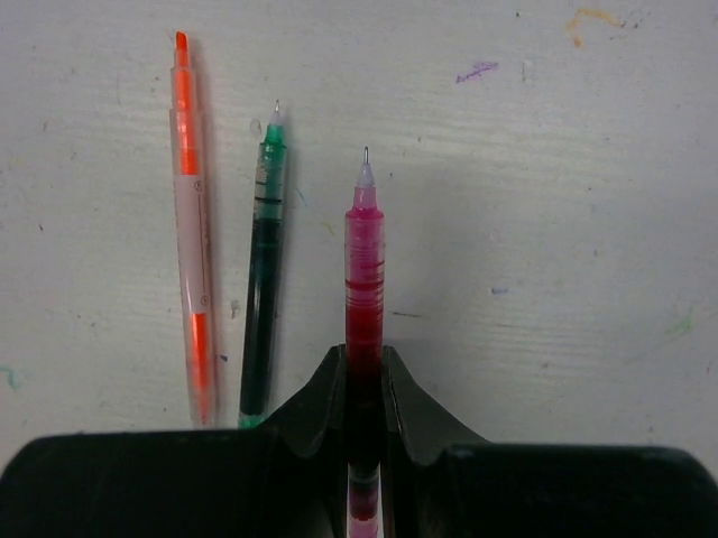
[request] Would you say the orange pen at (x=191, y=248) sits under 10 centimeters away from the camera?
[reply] no
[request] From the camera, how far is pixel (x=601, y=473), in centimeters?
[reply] 3.3 centimeters
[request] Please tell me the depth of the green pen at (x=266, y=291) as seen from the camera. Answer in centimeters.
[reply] 15.3 centimeters
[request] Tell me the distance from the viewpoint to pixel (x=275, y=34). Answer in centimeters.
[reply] 14.3 centimeters
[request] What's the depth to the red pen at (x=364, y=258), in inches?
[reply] 4.1 inches
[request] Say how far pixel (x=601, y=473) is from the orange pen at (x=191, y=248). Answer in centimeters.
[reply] 14.6 centimeters
